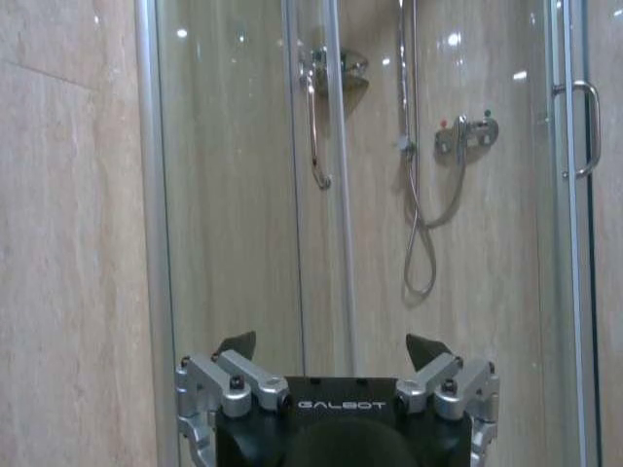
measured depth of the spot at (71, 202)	60.0 cm
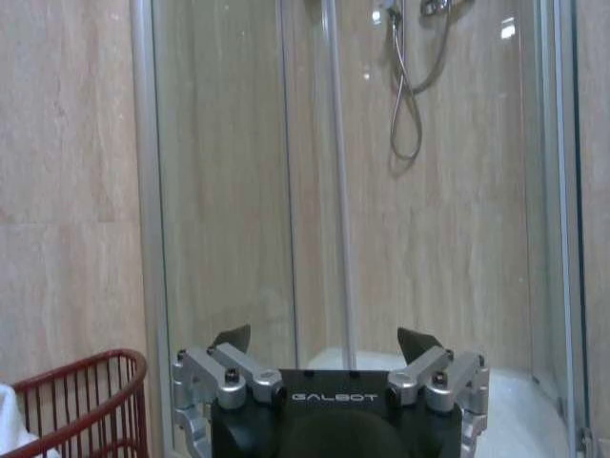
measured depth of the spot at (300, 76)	132.5 cm
